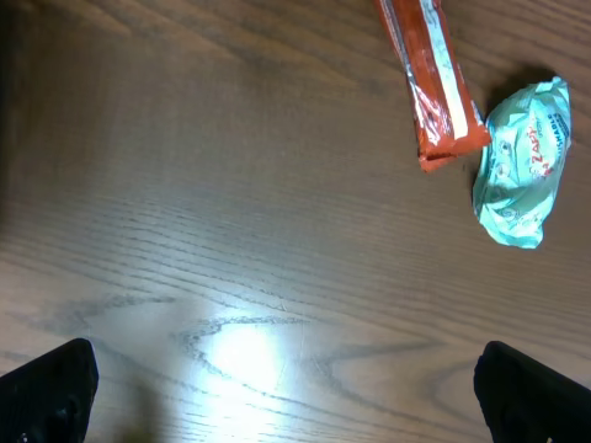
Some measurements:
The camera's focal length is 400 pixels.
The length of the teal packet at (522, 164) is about 0.12 m.
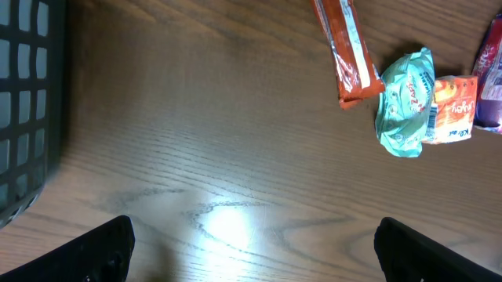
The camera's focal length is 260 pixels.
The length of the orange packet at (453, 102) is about 0.07 m.
